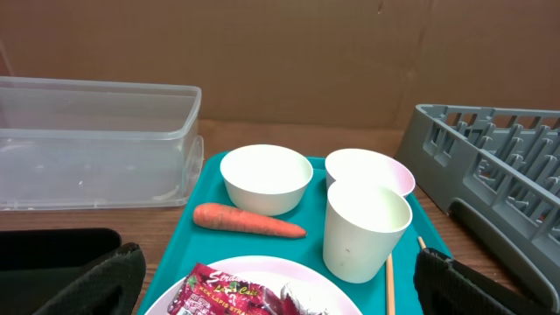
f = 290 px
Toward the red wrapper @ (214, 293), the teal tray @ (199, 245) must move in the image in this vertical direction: down.
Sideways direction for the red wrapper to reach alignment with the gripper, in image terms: right.
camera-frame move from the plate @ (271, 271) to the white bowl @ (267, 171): 0.011 meters left, 0.087 meters up and 0.150 meters forward
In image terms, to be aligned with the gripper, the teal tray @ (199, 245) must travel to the right.
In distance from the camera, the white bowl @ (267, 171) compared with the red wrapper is farther.
